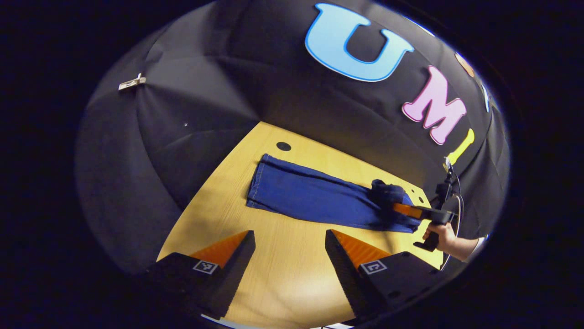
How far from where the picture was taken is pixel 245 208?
0.970ft

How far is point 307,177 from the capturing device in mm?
437

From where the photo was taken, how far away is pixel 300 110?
493 mm

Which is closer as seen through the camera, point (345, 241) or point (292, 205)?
point (345, 241)

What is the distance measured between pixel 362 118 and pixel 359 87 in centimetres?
13.5

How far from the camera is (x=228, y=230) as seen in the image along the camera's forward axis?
0.244m

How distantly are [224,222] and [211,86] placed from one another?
47.9cm

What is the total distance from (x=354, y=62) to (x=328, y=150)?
0.415 metres

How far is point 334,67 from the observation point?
0.317 metres

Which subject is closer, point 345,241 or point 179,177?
point 345,241

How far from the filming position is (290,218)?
31.4 cm

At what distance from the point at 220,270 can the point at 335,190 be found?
0.407m

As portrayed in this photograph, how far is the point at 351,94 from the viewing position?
389mm

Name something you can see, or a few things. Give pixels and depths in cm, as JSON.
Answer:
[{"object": "cuffs", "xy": [257, 183], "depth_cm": 35.0}, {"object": "wooden counter", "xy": [283, 269], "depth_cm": 21.3}, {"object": "black cloth wall", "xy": [205, 124], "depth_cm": 47.7}, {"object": "jeans", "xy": [315, 196], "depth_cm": 38.4}]

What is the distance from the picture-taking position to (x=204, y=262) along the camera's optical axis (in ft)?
0.222

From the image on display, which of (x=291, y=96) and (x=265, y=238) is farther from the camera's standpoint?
(x=291, y=96)

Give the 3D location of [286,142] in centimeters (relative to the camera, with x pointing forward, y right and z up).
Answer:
(54.7, -2.0, 10.8)

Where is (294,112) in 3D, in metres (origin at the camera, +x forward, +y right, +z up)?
(0.505, 0.009, 0.231)
